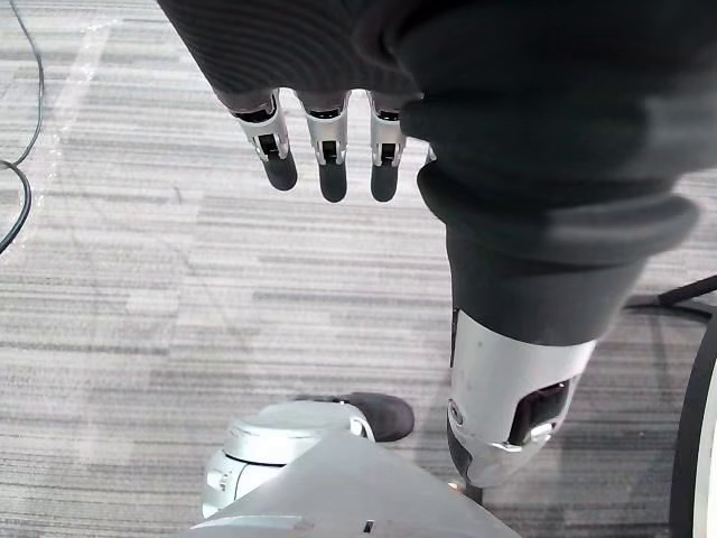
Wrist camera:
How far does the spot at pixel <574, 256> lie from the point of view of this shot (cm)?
Around 6.3 centimetres.
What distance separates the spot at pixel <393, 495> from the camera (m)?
It's 0.148 metres away.
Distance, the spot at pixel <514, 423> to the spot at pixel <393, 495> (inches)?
Somewhere around 3.1 inches.
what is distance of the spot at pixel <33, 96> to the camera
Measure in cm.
About 67.0 centimetres.
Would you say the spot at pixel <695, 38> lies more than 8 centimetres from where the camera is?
no
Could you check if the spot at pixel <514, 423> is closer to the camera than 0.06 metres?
no
